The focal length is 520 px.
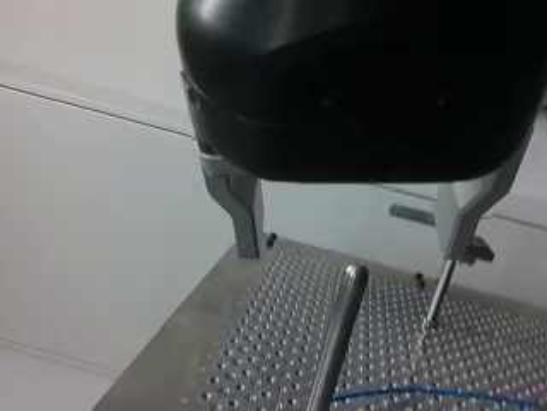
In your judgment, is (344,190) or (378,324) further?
(344,190)

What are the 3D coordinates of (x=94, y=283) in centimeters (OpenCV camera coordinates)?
(-44.5, 19.5, 133.6)

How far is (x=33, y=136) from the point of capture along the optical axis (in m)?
1.273

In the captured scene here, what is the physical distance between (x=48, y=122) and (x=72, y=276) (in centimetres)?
38.0

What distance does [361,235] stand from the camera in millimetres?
1185

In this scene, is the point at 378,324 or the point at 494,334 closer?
the point at 378,324

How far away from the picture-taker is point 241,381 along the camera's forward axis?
39.4 cm

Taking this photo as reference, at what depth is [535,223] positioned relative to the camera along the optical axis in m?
1.106

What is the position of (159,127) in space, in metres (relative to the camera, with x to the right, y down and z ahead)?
(-0.256, -0.176, 1.207)

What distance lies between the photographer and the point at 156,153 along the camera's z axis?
1220mm

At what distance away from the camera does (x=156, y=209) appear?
4.110ft

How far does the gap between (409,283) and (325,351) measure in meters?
0.460

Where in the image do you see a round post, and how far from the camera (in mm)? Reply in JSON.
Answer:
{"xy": [339, 334], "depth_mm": 239}

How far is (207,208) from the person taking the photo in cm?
122.7

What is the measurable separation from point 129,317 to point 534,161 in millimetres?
1093

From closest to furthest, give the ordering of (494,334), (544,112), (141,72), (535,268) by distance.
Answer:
1. (494,334)
2. (535,268)
3. (544,112)
4. (141,72)

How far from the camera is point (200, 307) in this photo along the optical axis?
491 millimetres

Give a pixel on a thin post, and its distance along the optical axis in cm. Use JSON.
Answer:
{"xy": [440, 297], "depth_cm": 56.1}

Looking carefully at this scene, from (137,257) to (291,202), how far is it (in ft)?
1.331
